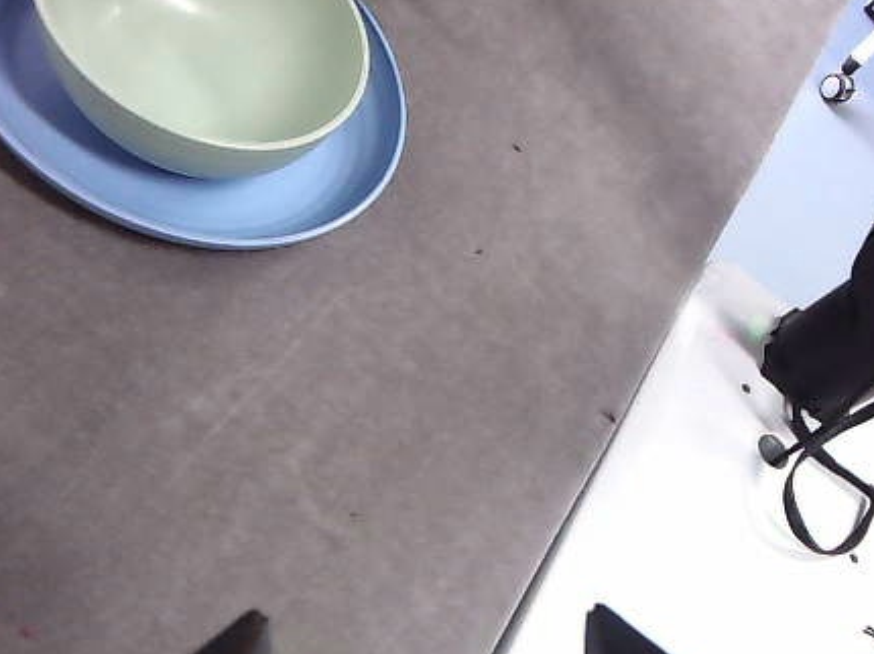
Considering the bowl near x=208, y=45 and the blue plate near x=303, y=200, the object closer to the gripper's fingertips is the blue plate.
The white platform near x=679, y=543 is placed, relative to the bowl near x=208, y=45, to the right in this shot.
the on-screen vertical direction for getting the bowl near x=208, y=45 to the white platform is down
